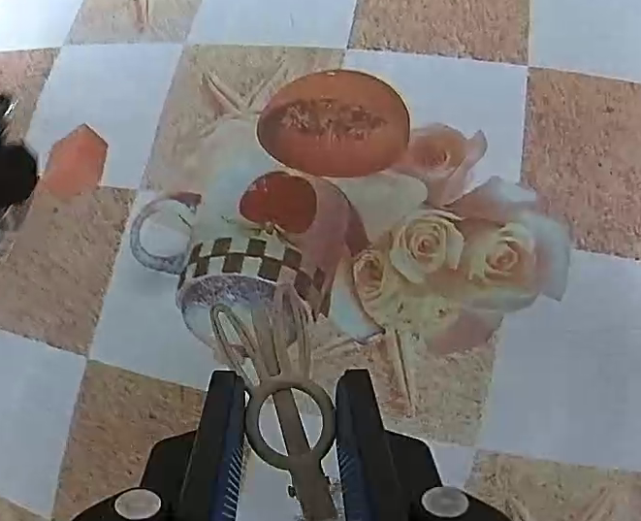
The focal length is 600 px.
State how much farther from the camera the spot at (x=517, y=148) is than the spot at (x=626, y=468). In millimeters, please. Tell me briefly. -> 33 mm.
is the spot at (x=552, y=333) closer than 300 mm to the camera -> Yes.
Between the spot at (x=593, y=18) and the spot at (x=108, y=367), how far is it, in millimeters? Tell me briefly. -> Straight line: 215 mm.
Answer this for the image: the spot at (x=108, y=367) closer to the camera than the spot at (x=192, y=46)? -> Yes.
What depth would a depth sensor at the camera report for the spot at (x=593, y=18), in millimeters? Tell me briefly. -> Looks like 192 mm.
